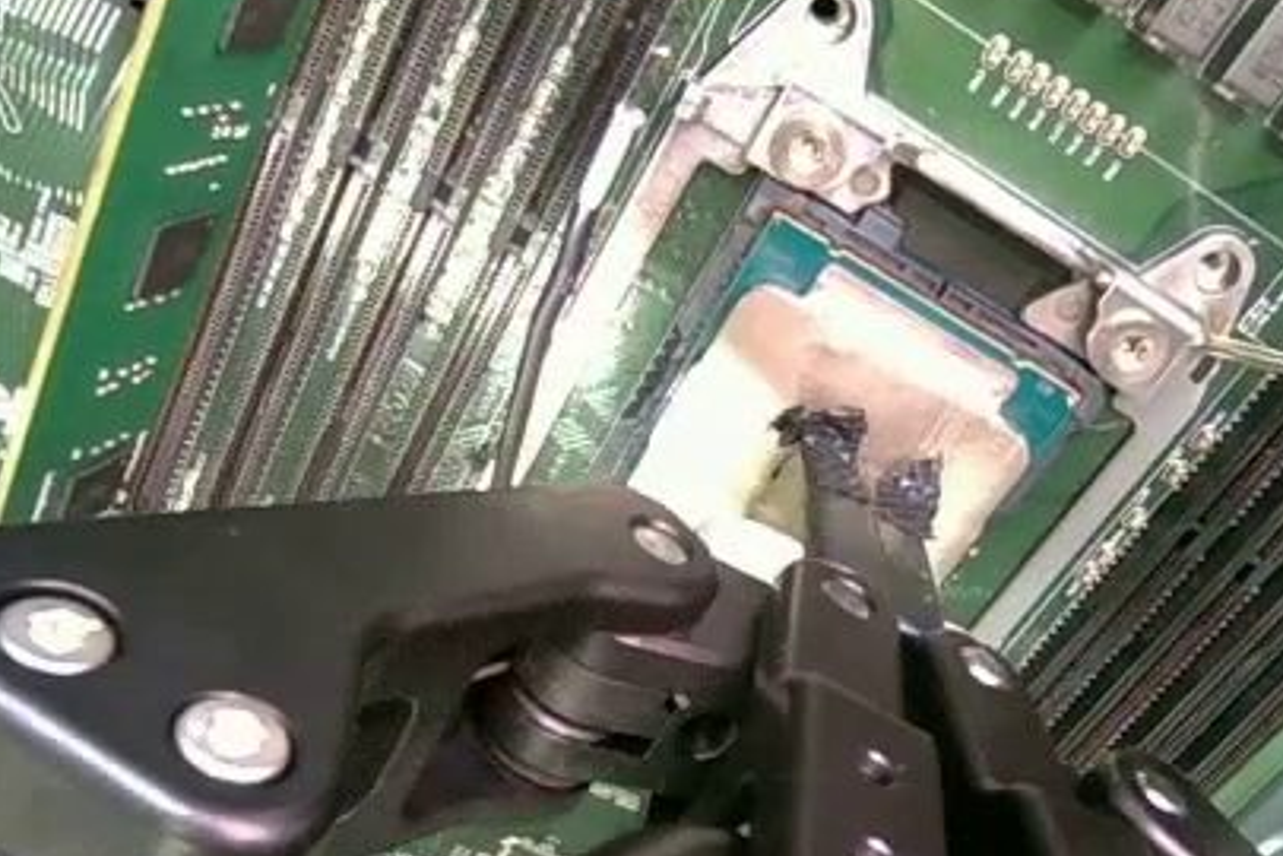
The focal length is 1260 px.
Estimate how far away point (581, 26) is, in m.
0.139
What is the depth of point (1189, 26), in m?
0.134
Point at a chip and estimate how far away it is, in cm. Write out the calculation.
Position in the image: (182, 245)
Opposite edges: (157, 299), (192, 217)
Apparent size = sqrt((192 - 157)**2 + (299 - 217)**2) = 89 px
True size ~ 1.0 cm
Depth = focal length * true size / apparent size = 1260 * 1.0 / 89 = 14.2 cm
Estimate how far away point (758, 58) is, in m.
0.141
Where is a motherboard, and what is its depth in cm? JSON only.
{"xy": [175, 182], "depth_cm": 13.0}
